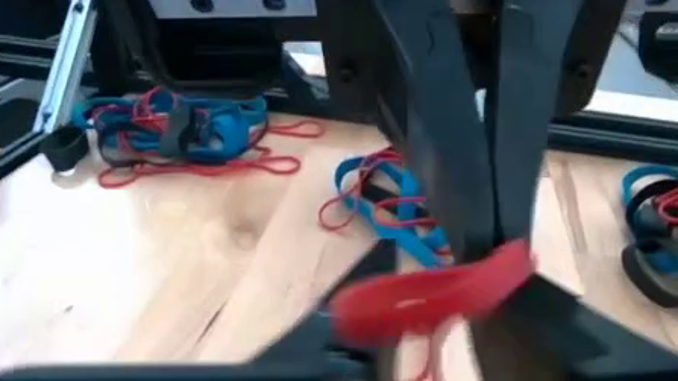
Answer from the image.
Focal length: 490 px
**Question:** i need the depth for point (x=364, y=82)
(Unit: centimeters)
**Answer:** 13.3 cm

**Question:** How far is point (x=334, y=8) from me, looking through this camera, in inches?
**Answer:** 4.6 in

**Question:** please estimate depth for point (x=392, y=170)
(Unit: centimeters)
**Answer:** 41.3 cm

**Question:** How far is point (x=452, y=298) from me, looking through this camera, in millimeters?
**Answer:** 70 mm

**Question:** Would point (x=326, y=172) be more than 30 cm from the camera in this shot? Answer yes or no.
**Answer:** yes

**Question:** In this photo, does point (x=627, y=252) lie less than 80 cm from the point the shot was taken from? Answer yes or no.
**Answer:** yes

